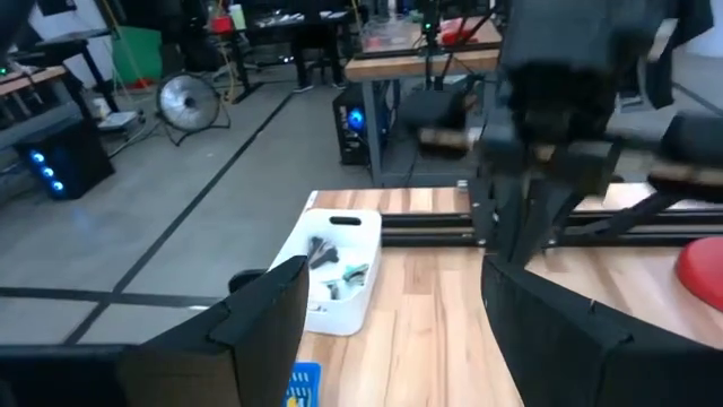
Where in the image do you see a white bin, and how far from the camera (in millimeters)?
(334,270), 606 millimeters

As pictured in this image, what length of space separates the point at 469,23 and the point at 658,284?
177.8 centimetres

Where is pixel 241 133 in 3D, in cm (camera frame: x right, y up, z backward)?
(-115.4, 68.6, -343.5)

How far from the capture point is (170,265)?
1.99 m

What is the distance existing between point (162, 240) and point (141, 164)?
1.31m

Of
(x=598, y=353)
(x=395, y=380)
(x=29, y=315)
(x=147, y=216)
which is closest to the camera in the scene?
(x=598, y=353)

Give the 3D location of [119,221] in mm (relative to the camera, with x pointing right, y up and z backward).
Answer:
(-1645, -94, -2440)

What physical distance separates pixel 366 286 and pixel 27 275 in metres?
2.49

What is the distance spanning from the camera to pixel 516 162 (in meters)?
0.21

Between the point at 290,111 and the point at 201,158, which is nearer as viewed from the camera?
the point at 201,158

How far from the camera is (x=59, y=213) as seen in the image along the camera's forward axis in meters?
2.63

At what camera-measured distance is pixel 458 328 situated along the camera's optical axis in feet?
1.63

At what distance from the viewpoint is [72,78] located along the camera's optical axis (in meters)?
3.13

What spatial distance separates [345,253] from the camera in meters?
0.63

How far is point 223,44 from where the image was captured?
4.13 metres

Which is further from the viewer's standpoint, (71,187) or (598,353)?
(71,187)

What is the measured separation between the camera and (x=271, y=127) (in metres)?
3.48
